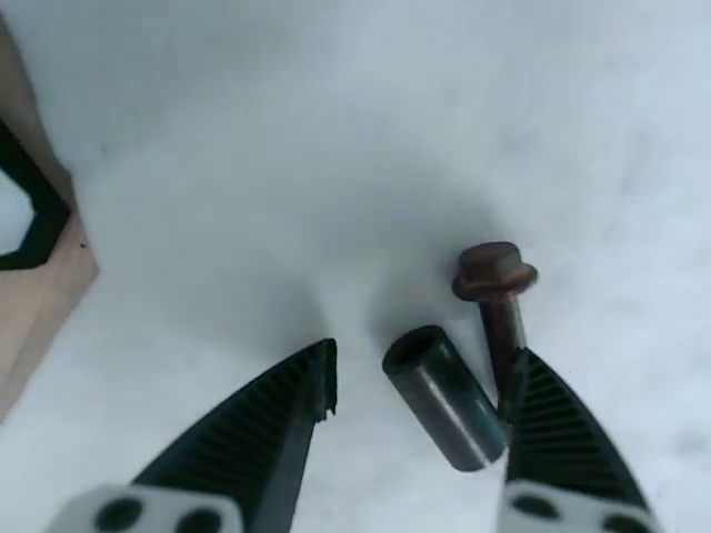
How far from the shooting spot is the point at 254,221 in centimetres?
11.4

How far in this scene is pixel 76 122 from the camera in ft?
0.341

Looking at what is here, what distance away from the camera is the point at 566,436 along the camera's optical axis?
0.307 feet

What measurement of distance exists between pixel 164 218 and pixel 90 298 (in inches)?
0.96

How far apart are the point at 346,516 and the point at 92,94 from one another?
0.405ft

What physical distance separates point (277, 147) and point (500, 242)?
0.061 metres

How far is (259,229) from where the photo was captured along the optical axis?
11.5 cm

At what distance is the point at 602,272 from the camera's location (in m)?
0.140

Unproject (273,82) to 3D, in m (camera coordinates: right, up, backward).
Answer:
(-0.020, 0.041, -0.110)

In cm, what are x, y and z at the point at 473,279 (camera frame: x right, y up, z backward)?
(2.7, -0.3, -12.4)

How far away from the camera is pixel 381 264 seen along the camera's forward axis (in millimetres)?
124

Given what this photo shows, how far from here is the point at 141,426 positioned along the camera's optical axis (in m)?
0.121

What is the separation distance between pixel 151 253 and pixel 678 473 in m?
0.179

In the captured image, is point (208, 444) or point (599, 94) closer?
point (208, 444)

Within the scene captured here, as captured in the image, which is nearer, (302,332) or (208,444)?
(208,444)

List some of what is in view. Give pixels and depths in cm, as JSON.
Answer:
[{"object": "loose black sleeve", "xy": [444, 395], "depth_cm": 12.5}, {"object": "brown bolt", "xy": [498, 291], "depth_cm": 12.2}]

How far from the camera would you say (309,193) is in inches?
4.55
